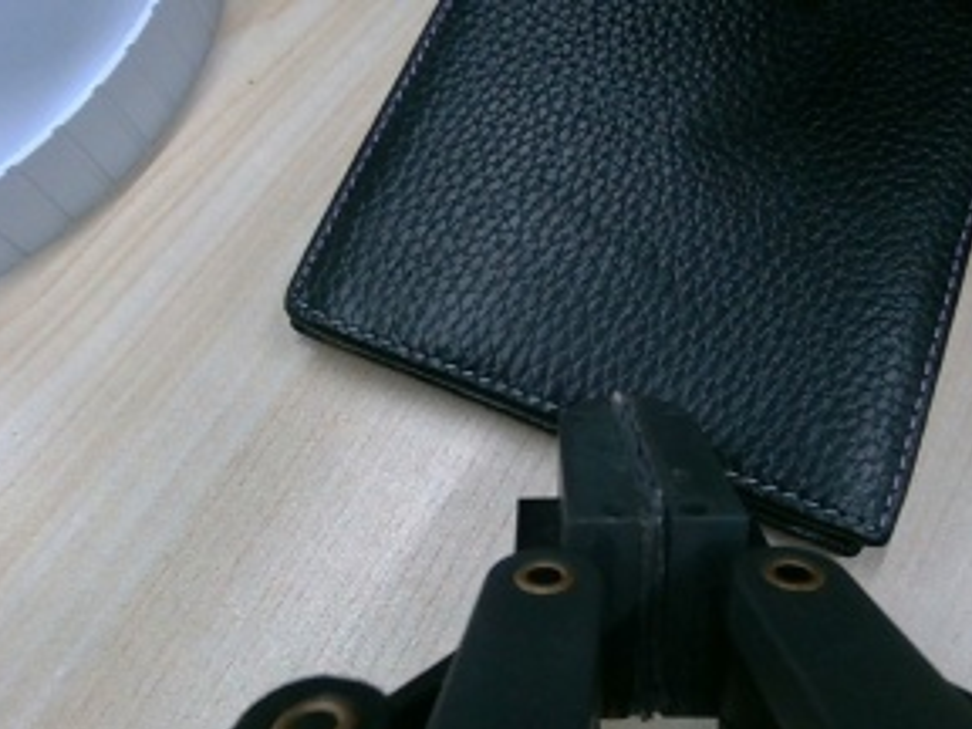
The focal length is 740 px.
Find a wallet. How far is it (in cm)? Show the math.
Location: (656, 210)
Edge pixels: (374, 126), (961, 284)
Span in the image = √((961 − 374)² + (284 − 126)²) = 608 px
Actual span ≈ 9.7 cm
Depth = focal length × actual span / span in the image = 740 × 9.7 / 608 = 11.8 cm
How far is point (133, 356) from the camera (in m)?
0.124
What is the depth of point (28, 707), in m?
0.104
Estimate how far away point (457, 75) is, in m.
0.125
